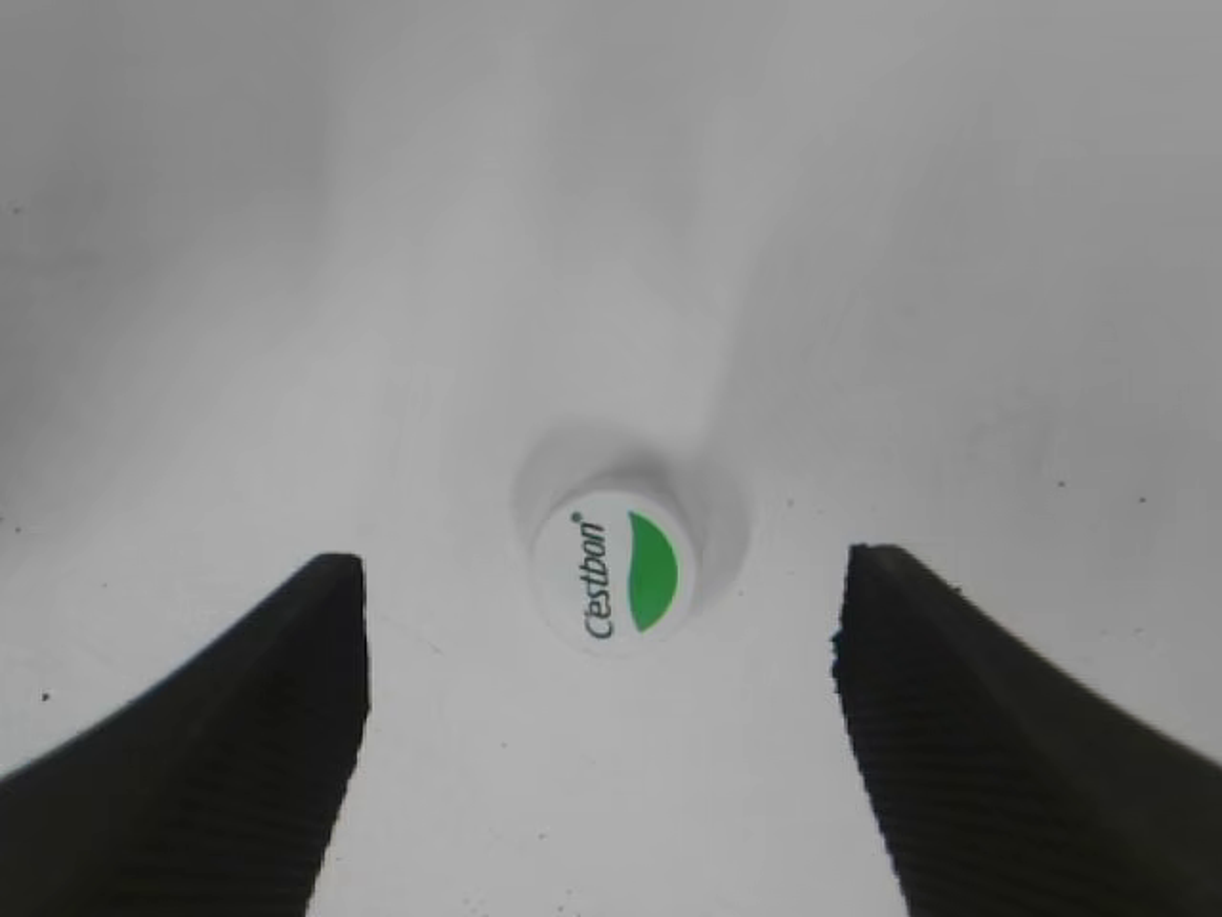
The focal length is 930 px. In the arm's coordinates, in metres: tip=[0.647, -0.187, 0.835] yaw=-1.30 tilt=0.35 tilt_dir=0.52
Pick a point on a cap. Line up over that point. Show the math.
Cap: pixel (617, 566)
Going straight down, the gripper lands at: (623, 550)
Gap right in the picture ≈ -0.001 m
Gap up in the picture ≈ -0.003 m
Picture right, in the arm's axes = (cos(yaw), sin(yaw)) = (cos(-1.30), sin(-1.30)) = (0.267, -0.964)
Picture up, in the arm's axes = (-sin(yaw), cos(yaw)) = (0.964, 0.267)
Move = gap right · picture right + gap up · picture up = -0.001 · (0.267, -0.964) + (-0.003) · (0.964, 0.267) = (-0.003, 0.000) m
Target = tip + move = (0.647, -0.187) + (-0.003, 0.000) = (0.644, -0.187) m
Distance to move = √((-0.003)² + 0.000²) = 0.003 m
Lined up before the move (within 0.02 m)? 0.003 < 0.02, so yes
